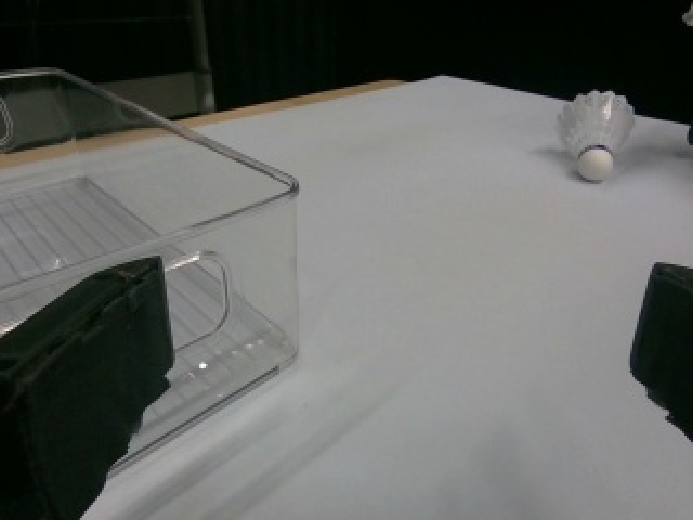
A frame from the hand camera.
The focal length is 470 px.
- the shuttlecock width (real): 6 centimeters
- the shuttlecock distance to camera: 39 centimeters
